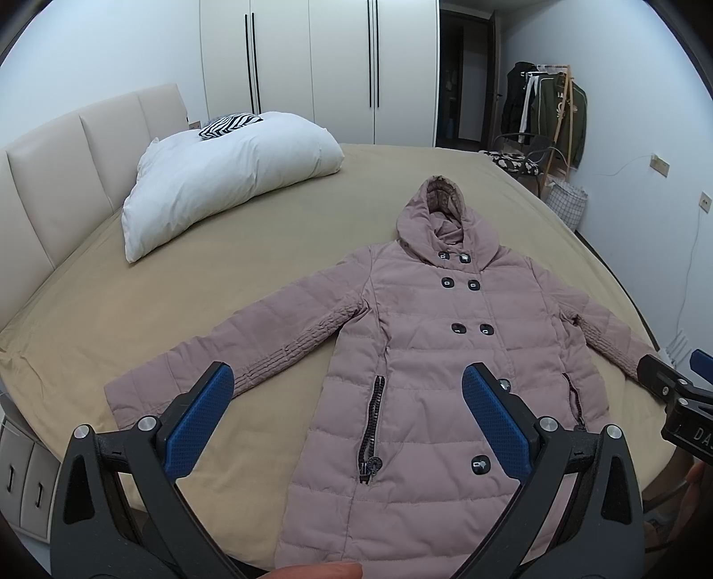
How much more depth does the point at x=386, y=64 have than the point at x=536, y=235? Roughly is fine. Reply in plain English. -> About 0.87 m.
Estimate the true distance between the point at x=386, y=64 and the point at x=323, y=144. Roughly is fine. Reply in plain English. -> About 1.40 m, straight-line.
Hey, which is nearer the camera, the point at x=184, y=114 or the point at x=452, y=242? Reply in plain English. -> Going with the point at x=452, y=242.
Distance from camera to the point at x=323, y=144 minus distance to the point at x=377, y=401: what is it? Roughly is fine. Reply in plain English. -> 0.60 m, approximately.
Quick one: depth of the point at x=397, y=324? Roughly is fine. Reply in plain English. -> Estimated at 0.46 m.
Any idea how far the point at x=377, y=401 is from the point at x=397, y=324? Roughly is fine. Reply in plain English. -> Roughly 0.15 m.
